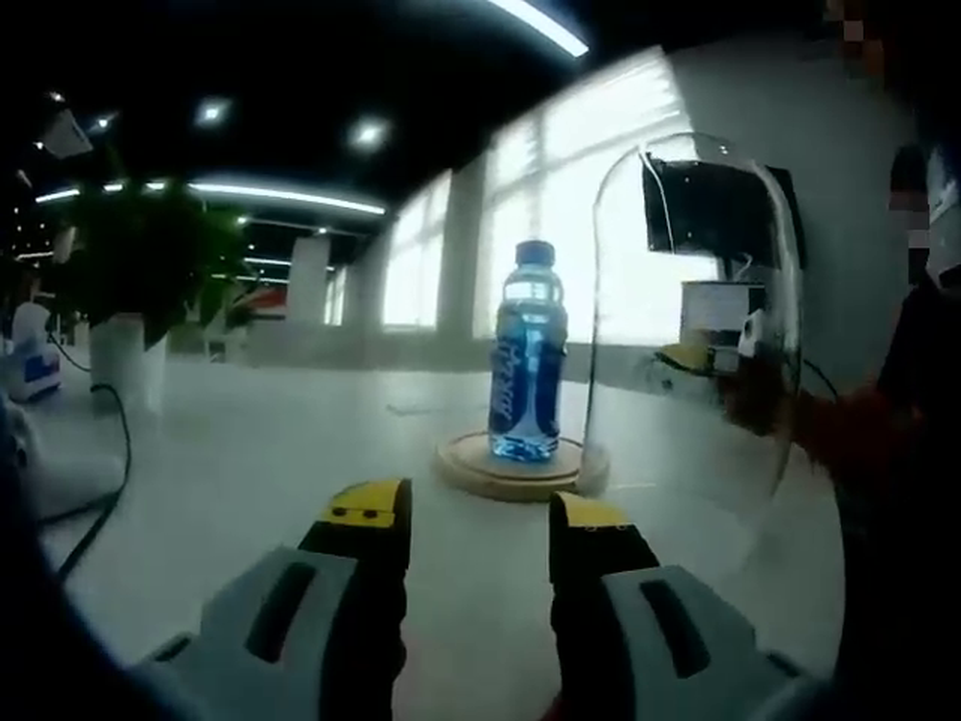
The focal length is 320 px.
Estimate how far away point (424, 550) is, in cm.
15.9
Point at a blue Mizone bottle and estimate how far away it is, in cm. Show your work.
Location: (532, 316)
Endpoints: (494, 348), (563, 353)
Size in the image = sqrt((563 - 494)**2 + (353 - 348)**2) = 69 px
True size ~ 6.5 cm
Depth = focal length * true size / size in the image = 320 * 6.5 / 69 = 30.1 cm
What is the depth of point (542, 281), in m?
0.282
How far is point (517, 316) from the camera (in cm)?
28.5
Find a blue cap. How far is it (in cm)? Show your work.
Location: (532, 251)
Endpoints: (515, 253), (554, 253)
Size in the image = 554 - 515 = 39 px
True size ~ 3.8 cm
Depth = focal length * true size / size in the image = 320 * 3.8 / 39 = 31.2 cm
